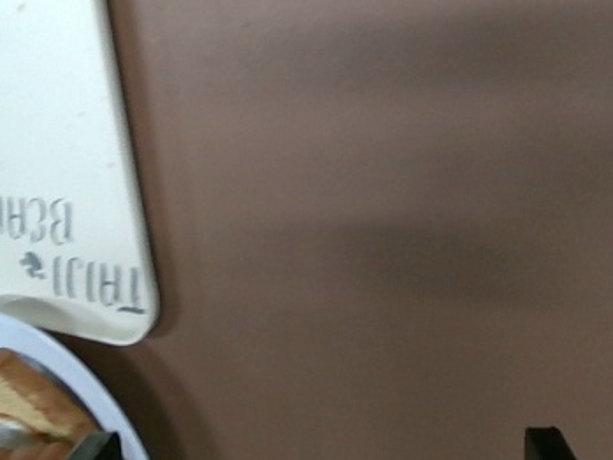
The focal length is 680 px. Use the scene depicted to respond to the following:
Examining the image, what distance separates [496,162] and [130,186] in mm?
203

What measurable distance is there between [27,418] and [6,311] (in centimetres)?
7.4

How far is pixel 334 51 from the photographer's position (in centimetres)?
29.6

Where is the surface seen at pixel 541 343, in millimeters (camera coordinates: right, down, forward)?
(104, 50, 294)

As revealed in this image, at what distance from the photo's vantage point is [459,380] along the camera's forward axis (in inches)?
12.72

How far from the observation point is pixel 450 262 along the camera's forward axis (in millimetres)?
303

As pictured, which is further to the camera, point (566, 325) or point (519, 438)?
point (519, 438)

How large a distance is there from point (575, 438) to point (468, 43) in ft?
0.60

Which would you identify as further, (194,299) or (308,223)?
(194,299)

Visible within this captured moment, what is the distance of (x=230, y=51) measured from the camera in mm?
324

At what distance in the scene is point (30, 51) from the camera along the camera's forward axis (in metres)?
0.39

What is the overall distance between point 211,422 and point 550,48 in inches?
11.68

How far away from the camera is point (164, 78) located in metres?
0.35

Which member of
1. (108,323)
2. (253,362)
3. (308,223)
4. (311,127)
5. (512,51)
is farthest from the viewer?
(108,323)

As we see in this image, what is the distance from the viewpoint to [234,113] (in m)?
0.34

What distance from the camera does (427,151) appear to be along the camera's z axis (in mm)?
290

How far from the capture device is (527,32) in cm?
25.1

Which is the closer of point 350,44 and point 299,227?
point 350,44

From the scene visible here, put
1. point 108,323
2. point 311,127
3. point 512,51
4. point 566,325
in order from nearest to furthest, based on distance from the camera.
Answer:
point 512,51, point 566,325, point 311,127, point 108,323

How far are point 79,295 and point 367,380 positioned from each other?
19.8cm

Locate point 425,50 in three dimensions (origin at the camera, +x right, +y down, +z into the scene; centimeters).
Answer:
(4.9, -7.5, 27.5)

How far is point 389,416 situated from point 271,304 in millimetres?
85

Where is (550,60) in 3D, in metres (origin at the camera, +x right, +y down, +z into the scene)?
(0.094, -0.065, 0.250)
